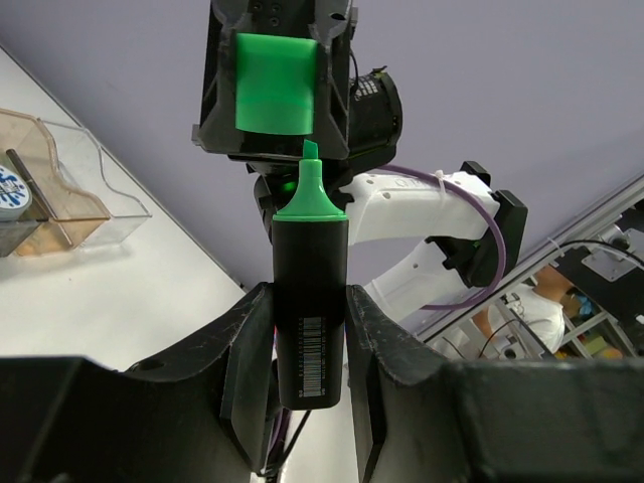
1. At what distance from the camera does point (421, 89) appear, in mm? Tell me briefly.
The distance between the lens and point (421, 89) is 688 mm.
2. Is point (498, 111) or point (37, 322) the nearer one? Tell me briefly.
Of point (37, 322) and point (498, 111), the one nearer the lens is point (37, 322).
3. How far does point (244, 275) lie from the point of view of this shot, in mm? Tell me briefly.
In camera coordinates, point (244, 275) has a depth of 827 mm.
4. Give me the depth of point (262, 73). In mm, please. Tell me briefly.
Point (262, 73) has a depth from the camera of 126 mm.
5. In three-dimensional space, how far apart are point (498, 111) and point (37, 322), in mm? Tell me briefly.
A straight line from point (498, 111) to point (37, 322) would be 741 mm long.
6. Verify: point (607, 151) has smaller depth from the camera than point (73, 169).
No.
